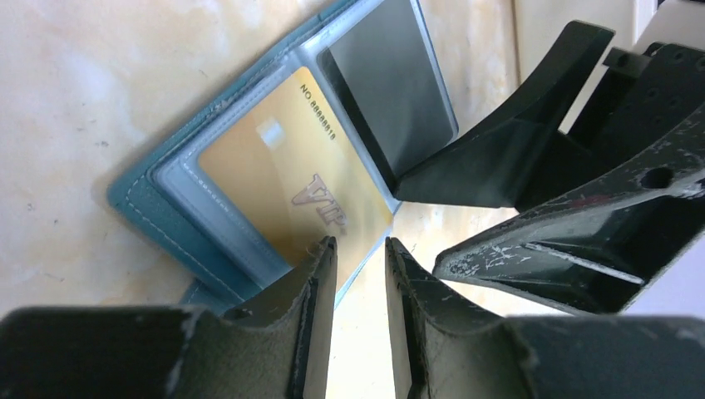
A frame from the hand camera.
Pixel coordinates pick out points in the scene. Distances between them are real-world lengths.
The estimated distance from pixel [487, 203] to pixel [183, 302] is 6.2 inches.
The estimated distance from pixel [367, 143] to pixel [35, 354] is 5.6 inches.
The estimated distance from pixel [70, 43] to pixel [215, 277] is 3.1 inches.
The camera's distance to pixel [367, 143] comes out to 6.5 inches.
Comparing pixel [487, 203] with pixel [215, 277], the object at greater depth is pixel [487, 203].
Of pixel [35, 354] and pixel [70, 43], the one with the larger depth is pixel [70, 43].
